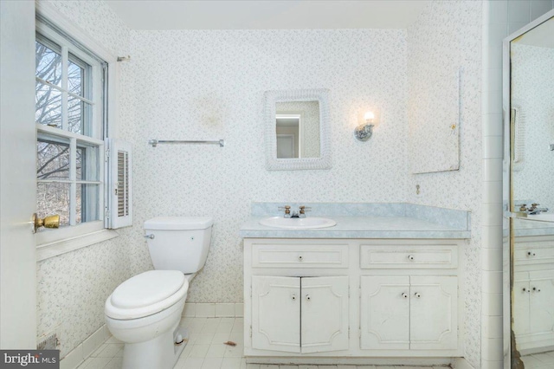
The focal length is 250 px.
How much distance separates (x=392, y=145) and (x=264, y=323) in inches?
63.4

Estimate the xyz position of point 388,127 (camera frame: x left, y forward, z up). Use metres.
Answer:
(-0.90, 2.05, 0.46)

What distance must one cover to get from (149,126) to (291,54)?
1.29 m

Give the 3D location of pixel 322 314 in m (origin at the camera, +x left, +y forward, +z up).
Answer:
(-0.26, 1.45, -0.74)

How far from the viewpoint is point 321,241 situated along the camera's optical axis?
147 cm

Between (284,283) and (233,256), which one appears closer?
(284,283)

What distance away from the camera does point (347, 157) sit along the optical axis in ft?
6.72

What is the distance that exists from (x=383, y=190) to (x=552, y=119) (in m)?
1.06

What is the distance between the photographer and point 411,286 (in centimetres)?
145

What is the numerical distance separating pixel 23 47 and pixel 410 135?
2.31 m

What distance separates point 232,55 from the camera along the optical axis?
6.75 ft

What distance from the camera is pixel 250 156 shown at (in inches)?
81.2

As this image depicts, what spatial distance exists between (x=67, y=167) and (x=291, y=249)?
1.44 meters

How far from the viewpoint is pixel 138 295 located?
1310 millimetres

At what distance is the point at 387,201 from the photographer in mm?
2047

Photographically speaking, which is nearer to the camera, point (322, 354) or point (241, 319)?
point (322, 354)

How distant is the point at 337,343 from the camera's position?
4.79 ft

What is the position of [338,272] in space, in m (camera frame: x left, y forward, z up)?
(-0.36, 1.46, -0.51)

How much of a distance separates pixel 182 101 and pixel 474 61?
1963 mm

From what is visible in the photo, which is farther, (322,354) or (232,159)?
(232,159)

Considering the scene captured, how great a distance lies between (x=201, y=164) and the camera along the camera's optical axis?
2.06 m
